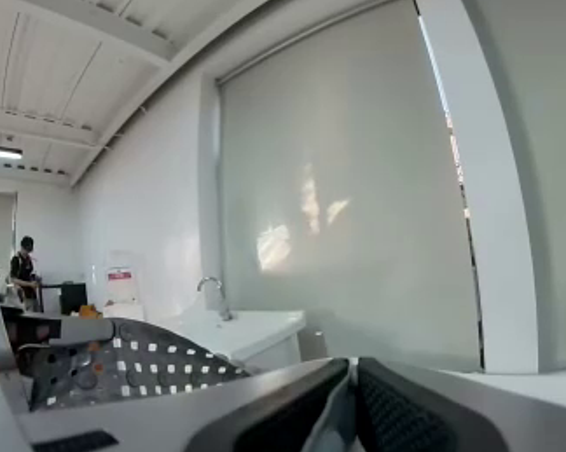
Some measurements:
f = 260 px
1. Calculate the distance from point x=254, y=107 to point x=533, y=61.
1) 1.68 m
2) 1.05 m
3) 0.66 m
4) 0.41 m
1
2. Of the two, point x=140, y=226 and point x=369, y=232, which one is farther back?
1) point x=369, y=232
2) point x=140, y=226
2
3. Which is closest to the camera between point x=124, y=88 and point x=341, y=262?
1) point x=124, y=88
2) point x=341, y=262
2
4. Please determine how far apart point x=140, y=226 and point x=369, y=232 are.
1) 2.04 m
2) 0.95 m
1
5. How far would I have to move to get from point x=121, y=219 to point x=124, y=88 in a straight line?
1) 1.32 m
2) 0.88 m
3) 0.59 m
1
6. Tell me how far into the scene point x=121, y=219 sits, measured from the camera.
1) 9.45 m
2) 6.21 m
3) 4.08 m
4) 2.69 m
4
